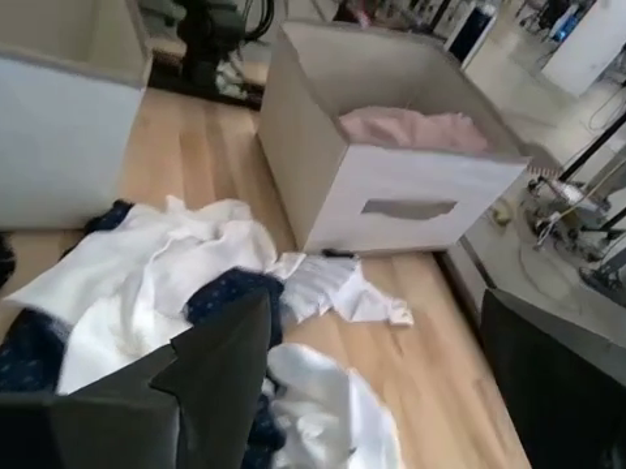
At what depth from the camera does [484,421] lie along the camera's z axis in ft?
1.72

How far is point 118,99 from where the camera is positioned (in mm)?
369

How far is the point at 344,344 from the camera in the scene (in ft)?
1.71

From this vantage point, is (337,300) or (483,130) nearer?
(337,300)

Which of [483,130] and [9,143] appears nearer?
[9,143]

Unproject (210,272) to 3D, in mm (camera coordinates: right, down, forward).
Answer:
(-104, 39, 437)

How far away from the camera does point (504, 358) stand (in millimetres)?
91

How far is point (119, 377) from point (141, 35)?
1.463 feet

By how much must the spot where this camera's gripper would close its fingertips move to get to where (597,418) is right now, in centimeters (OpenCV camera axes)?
(2.8, 1.0, -4.6)

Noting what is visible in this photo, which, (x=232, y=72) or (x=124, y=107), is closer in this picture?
(x=124, y=107)

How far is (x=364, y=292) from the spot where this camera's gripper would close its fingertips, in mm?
469

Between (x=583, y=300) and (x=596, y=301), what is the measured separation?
13.4 cm

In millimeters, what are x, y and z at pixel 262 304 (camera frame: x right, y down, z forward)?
(-11, 16, 97)

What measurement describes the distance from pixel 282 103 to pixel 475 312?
42.4 cm

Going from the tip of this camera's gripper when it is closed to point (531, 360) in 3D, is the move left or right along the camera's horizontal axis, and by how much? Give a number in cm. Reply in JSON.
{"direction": "right", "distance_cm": 2.7}

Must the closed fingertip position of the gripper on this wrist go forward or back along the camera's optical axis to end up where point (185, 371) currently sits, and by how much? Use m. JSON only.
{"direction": "back", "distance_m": 0.043}

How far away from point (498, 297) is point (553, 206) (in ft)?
11.72

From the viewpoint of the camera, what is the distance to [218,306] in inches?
15.68

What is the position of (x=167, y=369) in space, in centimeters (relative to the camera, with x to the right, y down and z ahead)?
(-2.2, 2.1, 6.6)

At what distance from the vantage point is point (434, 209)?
1.965 ft

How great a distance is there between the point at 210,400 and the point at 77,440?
3.1cm

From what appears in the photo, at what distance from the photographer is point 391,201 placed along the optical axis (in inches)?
21.77

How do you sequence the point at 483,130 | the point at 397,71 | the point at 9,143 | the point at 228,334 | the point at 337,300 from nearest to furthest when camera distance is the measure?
the point at 228,334, the point at 9,143, the point at 337,300, the point at 483,130, the point at 397,71

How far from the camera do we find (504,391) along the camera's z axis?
0.09 m

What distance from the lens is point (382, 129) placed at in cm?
63.6

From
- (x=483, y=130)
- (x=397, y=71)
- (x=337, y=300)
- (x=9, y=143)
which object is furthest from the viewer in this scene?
(x=397, y=71)

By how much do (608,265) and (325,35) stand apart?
9.905 ft
